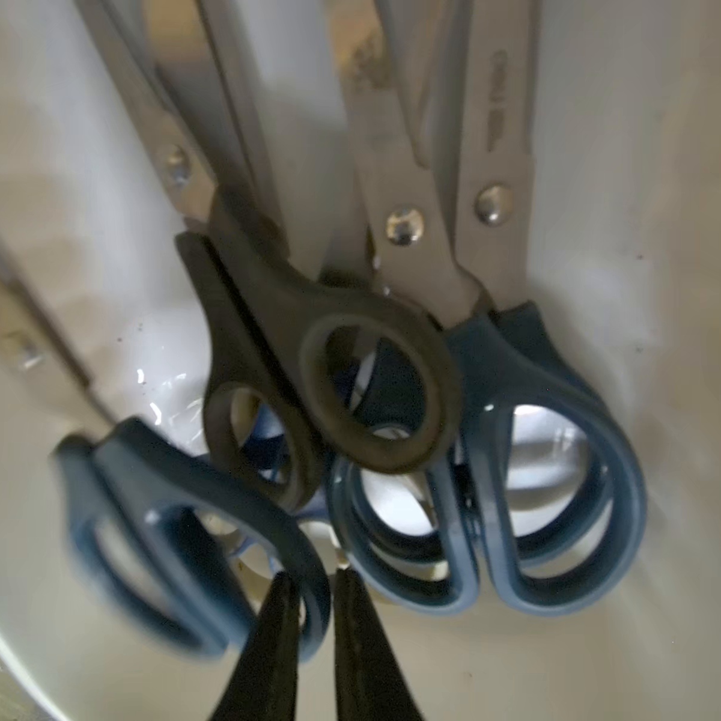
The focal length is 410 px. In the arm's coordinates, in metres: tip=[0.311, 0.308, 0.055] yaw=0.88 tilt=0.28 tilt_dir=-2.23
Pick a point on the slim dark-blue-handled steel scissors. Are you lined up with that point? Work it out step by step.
Slim dark-blue-handled steel scissors: at (514, 371)
Going straight down, the gripper lands at: (307, 592)
Error right in the picture ≈ 0.036 m
Error up in the picture ≈ 0.051 m
Picture right, in the arm's axes = (cos(yaw), sin(yaw)) = (cos(0.88), sin(0.88)) = (0.637, 0.771)
Picture up, in the arm's axes = (-sin(yaw), cos(yaw)) = (-0.771, 0.637)
Move = error right × picture right + error up × picture up = 0.036 × (0.637, 0.771) + 0.051 × (-0.771, 0.637) = (-0.016, 0.060) m
New position = tip + move = (0.311, 0.308) + (-0.016, 0.060) = (0.295, 0.368) m
Length of the move = √((-0.016)² + 0.060²) = 0.062 m
Lined up (within 0.02 m)? 0.062 ≥ 0.02, so no
